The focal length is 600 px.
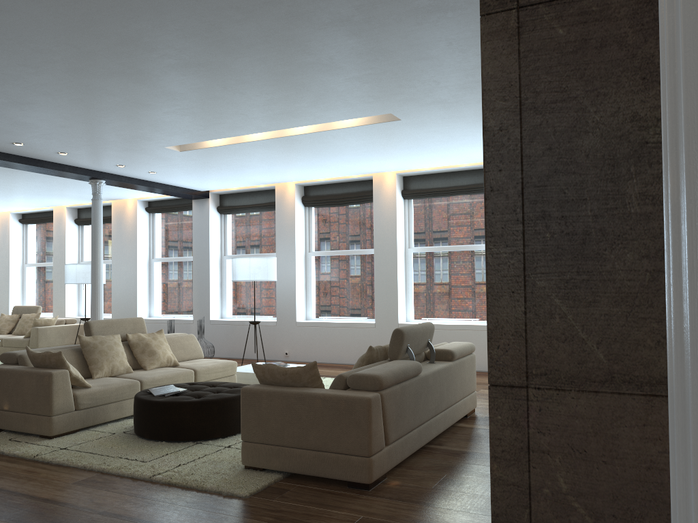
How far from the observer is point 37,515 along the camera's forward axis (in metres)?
3.45

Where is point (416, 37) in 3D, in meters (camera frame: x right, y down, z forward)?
(0.47, -1.55, 4.17)

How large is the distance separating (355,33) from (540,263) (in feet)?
9.83

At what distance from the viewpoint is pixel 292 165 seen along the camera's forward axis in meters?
8.65

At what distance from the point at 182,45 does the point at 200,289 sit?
727cm

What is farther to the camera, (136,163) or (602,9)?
(136,163)

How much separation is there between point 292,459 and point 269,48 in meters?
2.87

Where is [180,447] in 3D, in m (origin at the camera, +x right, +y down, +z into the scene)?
(-1.33, 1.47, 4.79)

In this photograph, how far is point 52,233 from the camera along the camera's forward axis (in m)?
13.5

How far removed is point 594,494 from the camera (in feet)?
4.92

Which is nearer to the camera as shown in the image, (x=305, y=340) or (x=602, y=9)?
(x=602, y=9)

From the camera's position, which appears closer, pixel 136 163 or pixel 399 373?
pixel 399 373

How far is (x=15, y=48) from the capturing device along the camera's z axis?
428cm

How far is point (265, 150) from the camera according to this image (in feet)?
25.1

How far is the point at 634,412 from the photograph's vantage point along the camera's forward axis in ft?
4.80

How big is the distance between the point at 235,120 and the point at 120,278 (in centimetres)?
691

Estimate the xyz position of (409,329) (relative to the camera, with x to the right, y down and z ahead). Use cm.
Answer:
(49, 55, 489)

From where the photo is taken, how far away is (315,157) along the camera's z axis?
319 inches

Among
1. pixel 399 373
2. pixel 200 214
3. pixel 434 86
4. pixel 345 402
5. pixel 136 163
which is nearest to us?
pixel 345 402

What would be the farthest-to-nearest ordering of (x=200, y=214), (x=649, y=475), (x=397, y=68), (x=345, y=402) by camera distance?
(x=200, y=214) > (x=397, y=68) > (x=345, y=402) > (x=649, y=475)

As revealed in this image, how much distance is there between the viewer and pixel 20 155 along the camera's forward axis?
7728 millimetres

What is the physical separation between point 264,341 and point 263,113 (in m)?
5.30

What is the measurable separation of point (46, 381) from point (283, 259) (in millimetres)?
5464
